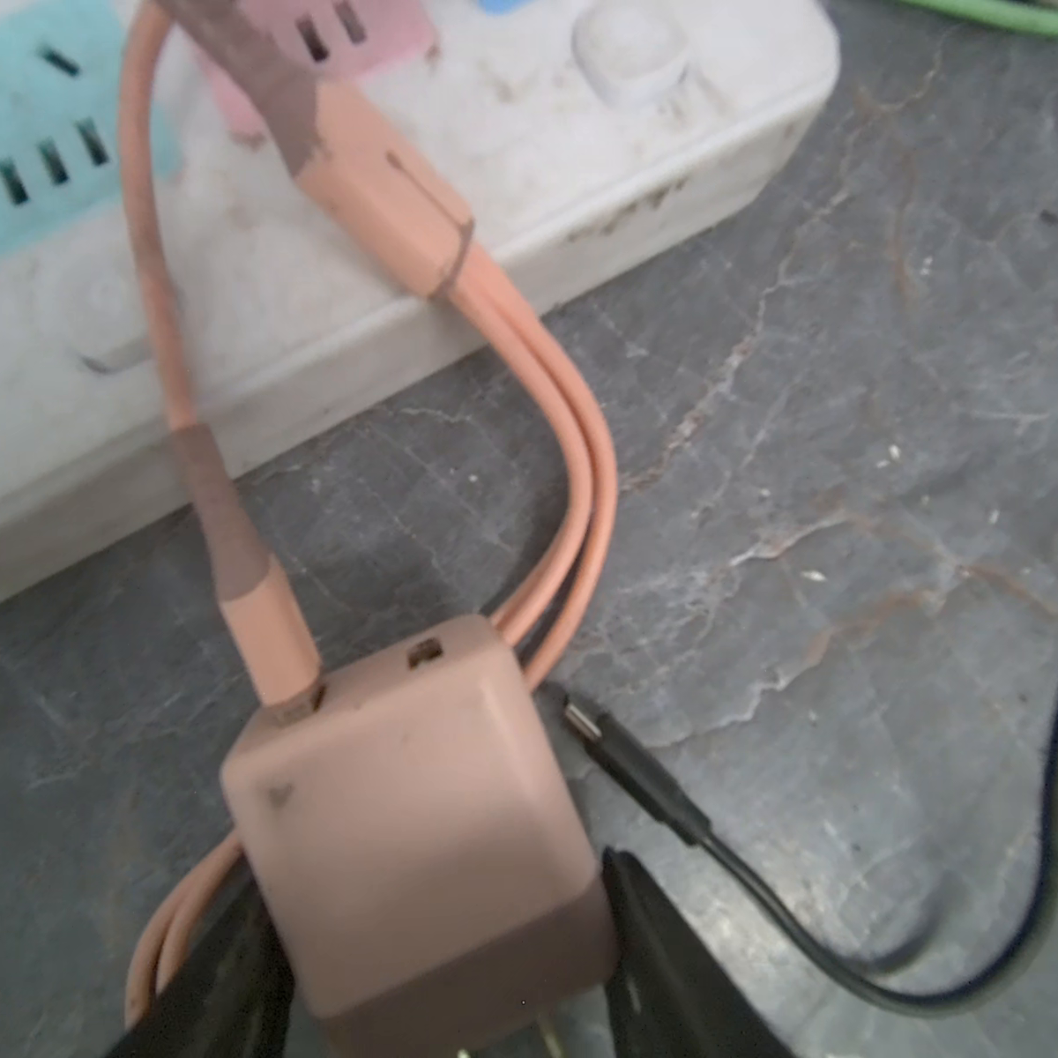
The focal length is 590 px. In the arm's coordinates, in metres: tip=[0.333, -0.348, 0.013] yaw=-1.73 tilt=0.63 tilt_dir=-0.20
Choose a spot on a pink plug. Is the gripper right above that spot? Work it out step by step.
Pink plug: at (419, 825)
Going straight down, the gripper lands at: (452, 869)
Offset right in the picture ≈ -0.004 m
Offset up in the picture ≈ 0.013 m
Picture right, in the arm's axes = (cos(yaw), sin(yaw)) = (cos(-1.73), sin(-1.73)) = (-0.159, -0.987)
Picture up, in the arm's axes = (-sin(yaw), cos(yaw)) = (0.987, -0.159)
Move = offset right × picture right + offset up × picture up = -0.004 × (-0.159, -0.987) + 0.013 × (0.987, -0.159) = (0.013, 0.002) m
New position = tip + move = (0.333, -0.348) + (0.013, 0.002) = (0.346, -0.346) m
Length of the move = √(0.013² + 0.002²) = 0.013 m
Lined up (within 0.02 m)? 0.013 < 0.02, so yes
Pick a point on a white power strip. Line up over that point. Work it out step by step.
White power strip: at (666, 155)
Going straight down, the gripper lands at: (452, 869)
Offset right in the picture ≈ 0.032 m
Offset up in the picture ≈ 0.100 m
Picture right, in the arm's axes = (cos(yaw), sin(yaw)) = (cos(-1.73), sin(-1.73)) = (-0.159, -0.987)
Picture up, in the arm's axes = (-sin(yaw), cos(yaw)) = (0.987, -0.159)
Move = offset right × picture right + offset up × picture up = 0.032 × (-0.159, -0.987) + 0.100 × (0.987, -0.159) = (0.094, -0.047) m
New position = tip + move = (0.333, -0.348) + (0.094, -0.047) = (0.427, -0.395) m
Length of the move = √(0.094² + (-0.047)²) = 0.105 m
Lined up before moving (within 0.02 m)? 0.105 ≥ 0.02, so no
